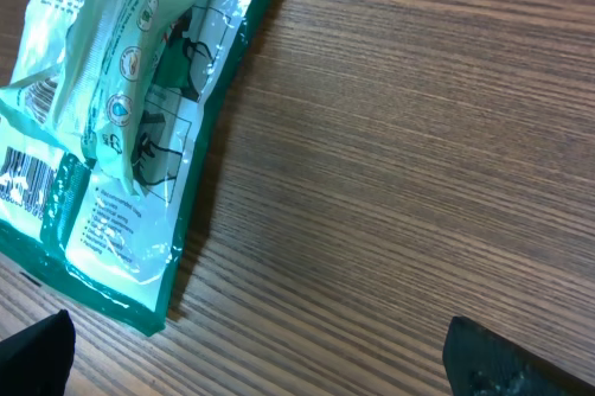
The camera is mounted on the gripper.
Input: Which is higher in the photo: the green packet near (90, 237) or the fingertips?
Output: The green packet near (90, 237) is higher in the photo.
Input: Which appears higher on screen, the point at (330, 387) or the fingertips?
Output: In the picture, the fingertips appear higher than the point at (330, 387).
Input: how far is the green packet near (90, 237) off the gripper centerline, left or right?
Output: It's 4 inches to the left.
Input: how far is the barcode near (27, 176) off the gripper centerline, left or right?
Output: It's 5 inches to the left.
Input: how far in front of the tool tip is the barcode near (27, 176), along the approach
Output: About 5 inches.
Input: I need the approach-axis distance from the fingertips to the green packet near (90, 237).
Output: Roughly 4 inches.
